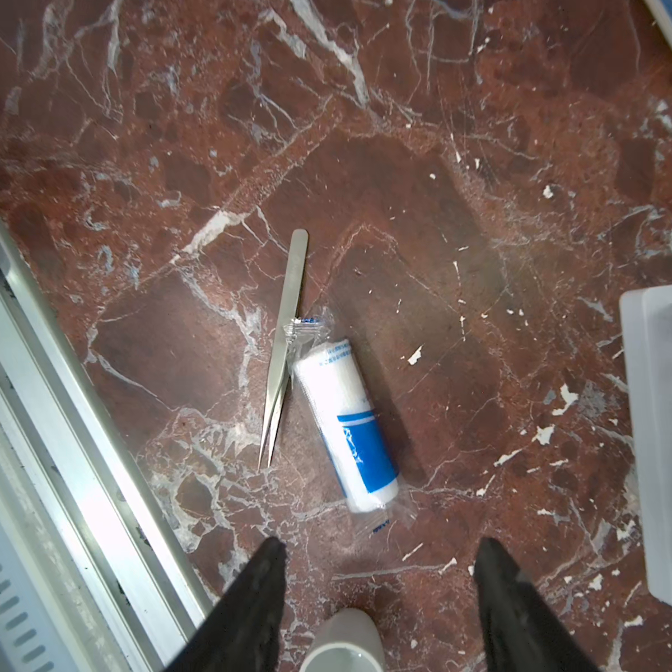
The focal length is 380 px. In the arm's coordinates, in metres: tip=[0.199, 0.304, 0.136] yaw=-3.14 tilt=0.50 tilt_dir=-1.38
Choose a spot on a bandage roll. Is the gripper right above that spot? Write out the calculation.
Bandage roll: at (351, 424)
Going straight down, the gripper lands at: (394, 436)
Gap right in the picture ≈ -0.020 m
Gap up in the picture ≈ 0.012 m
Picture right, in the arm's axes = (cos(yaw), sin(yaw)) = (cos(-3.14), sin(-3.14)) = (-1.000, -0.002)
Picture up, in the arm's axes = (-sin(yaw), cos(yaw)) = (0.002, -1.000)
Move = gap right × picture right + gap up × picture up = -0.020 × (-1.000, -0.002) + 0.012 × (0.002, -1.000) = (0.020, -0.012) m
Target = tip + move = (0.199, 0.304) + (0.020, -0.012) = (0.219, 0.292) m
Distance to move = √(0.020² + (-0.012)²) = 0.023 m
Lined up (within 0.02 m)? 0.023 ≥ 0.02, so no
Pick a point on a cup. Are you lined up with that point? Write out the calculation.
Cup: at (343, 639)
Going straight down, the gripper lands at: (394, 436)
Gap right in the picture ≈ -0.025 m
Gap up in the picture ≈ -0.089 m
Picture right, in the arm's axes = (cos(yaw), sin(yaw)) = (cos(-3.14), sin(-3.14)) = (-1.000, -0.002)
Picture up, in the arm's axes = (-sin(yaw), cos(yaw)) = (0.002, -1.000)
Move = gap right × picture right + gap up × picture up = -0.025 × (-1.000, -0.002) + (-0.089) × (0.002, -1.000) = (0.025, 0.089) m
Target = tip + move = (0.199, 0.304) + (0.025, 0.089) = (0.224, 0.393) m
Distance to move = √(0.025² + 0.089²) = 0.092 m
Lined up (within 0.02 m)? 0.092 ≥ 0.02, so no
